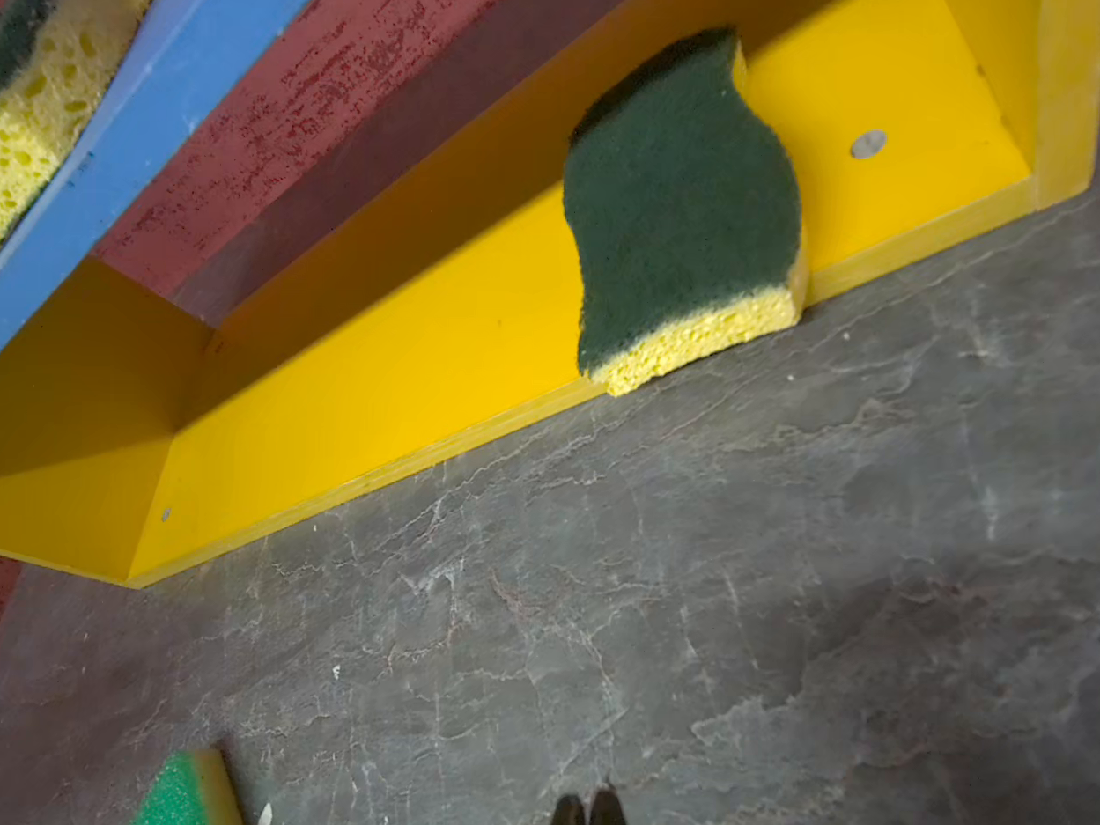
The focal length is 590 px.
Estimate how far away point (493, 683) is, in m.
0.199
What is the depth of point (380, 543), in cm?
26.3
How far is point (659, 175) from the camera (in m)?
0.185
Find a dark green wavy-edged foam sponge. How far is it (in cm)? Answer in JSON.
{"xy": [680, 175], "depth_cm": 18.0}
